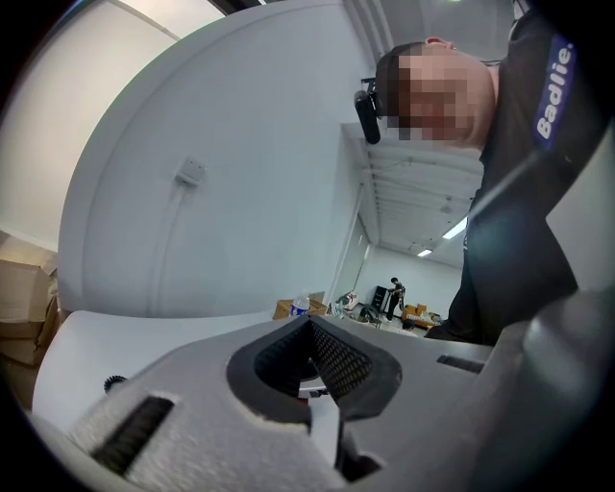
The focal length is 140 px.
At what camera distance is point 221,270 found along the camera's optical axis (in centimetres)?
58.6

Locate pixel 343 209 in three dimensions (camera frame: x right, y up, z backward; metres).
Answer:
(0.407, 0.417, -1.615)

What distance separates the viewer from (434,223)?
7.200 feet

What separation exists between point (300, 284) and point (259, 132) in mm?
1081

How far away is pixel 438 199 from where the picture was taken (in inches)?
64.80

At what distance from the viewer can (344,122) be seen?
1073 mm

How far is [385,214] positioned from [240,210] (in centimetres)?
292.3

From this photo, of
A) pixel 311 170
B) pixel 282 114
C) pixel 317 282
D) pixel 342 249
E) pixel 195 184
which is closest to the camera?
pixel 195 184

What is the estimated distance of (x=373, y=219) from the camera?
3002mm

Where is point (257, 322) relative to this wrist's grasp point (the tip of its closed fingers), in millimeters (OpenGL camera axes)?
(-224, -274, -443)

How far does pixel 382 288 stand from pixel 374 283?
0.961 ft

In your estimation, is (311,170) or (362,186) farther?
(362,186)

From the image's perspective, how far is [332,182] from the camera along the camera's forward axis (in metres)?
1.255

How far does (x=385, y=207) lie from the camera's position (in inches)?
98.83

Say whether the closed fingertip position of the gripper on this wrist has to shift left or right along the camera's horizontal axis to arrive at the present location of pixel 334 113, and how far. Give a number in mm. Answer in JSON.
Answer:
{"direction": "right", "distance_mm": 228}

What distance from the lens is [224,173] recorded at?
50.0 cm

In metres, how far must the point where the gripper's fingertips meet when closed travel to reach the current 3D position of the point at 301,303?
0.403

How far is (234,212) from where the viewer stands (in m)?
0.586

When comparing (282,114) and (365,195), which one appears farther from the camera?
(365,195)

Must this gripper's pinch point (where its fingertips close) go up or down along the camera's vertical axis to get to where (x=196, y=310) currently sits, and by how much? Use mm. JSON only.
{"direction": "down", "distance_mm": 230}

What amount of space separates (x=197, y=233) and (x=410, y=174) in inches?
87.52

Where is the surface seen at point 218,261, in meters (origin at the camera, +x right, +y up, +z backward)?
(-0.386, -0.072, -0.566)

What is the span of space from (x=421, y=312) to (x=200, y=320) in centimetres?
481.9

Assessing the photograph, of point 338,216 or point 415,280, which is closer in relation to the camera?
point 338,216

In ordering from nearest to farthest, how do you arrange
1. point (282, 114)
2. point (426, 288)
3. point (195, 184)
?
point (195, 184) < point (282, 114) < point (426, 288)

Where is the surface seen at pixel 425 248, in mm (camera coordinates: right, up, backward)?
(3168, -88, -3306)

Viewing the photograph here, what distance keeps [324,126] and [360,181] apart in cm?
117.0
